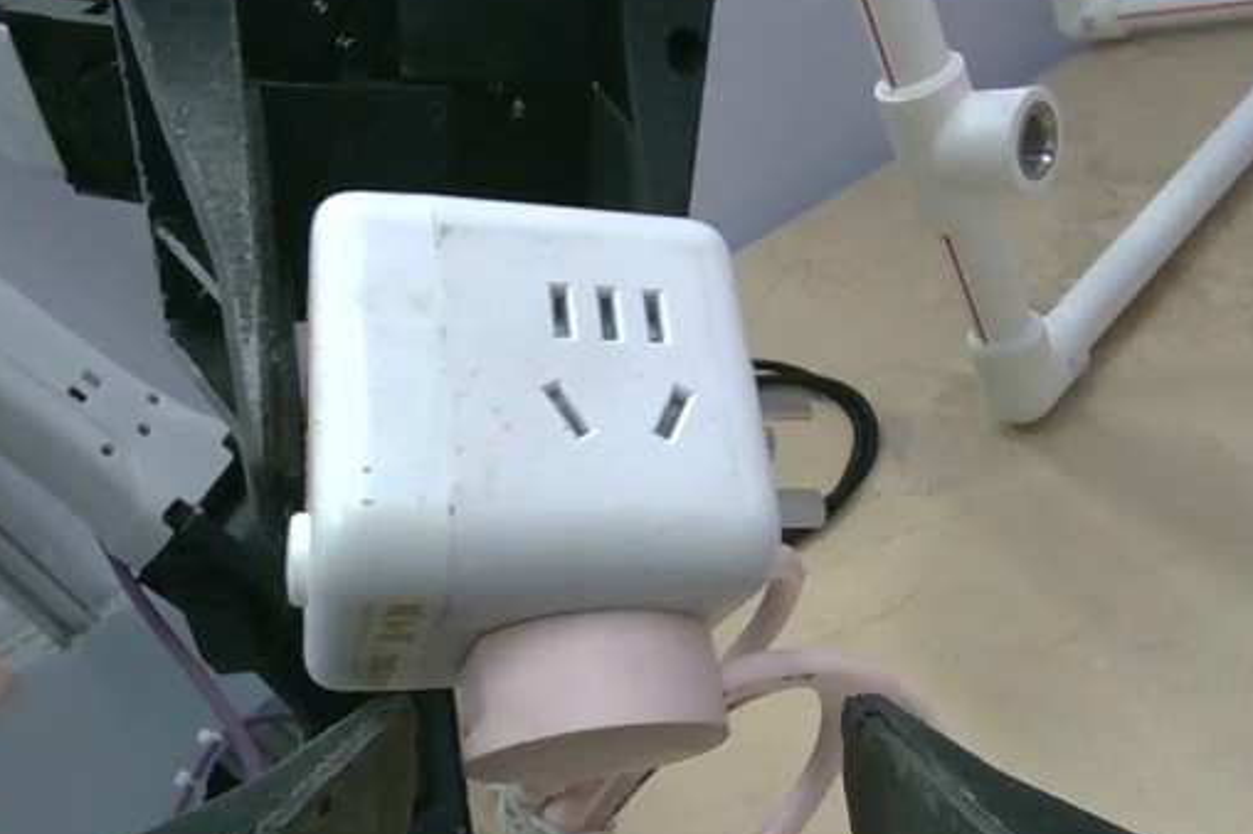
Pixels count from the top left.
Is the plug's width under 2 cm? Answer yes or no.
No
